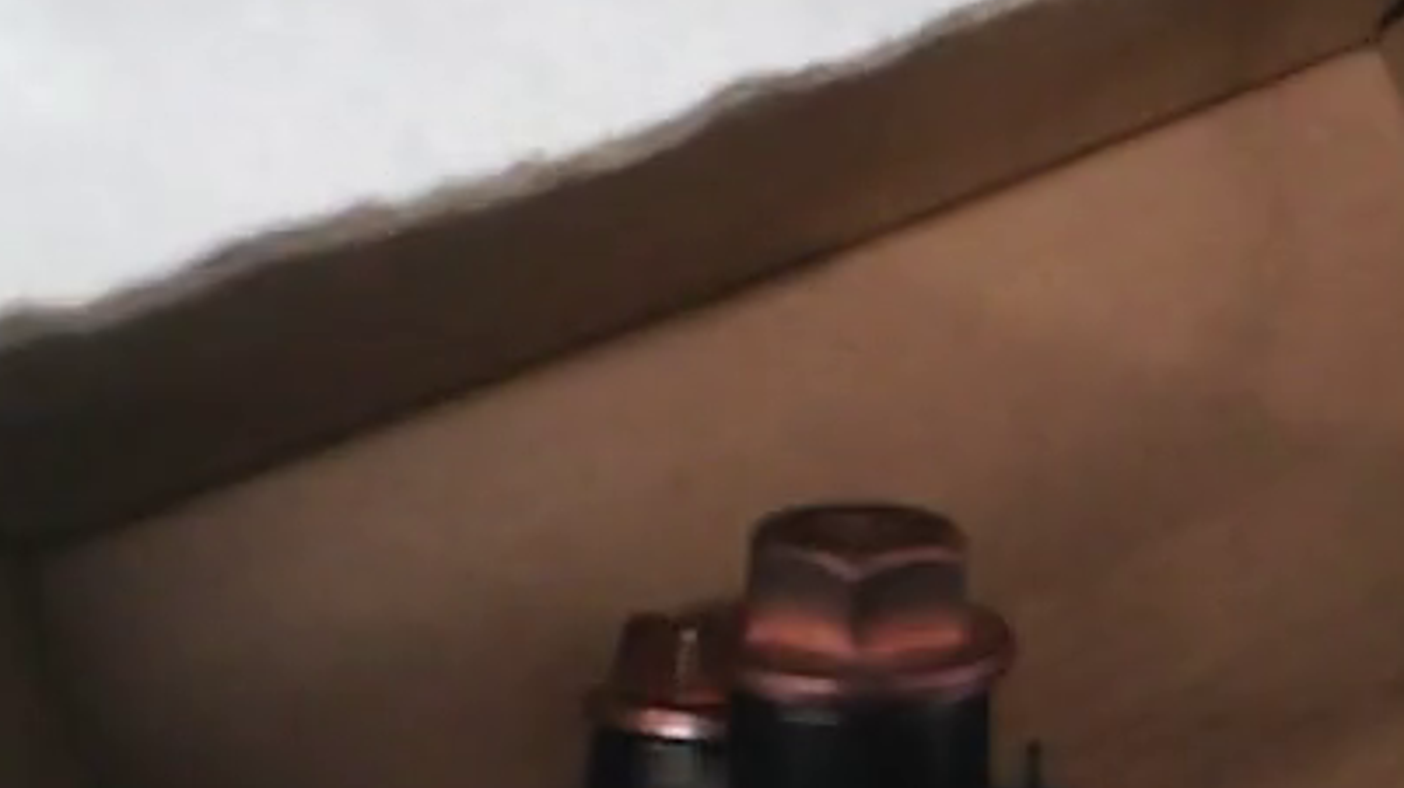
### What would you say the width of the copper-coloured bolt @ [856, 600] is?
Roughly 0.014m.

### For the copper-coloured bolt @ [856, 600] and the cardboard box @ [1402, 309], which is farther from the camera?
The cardboard box.

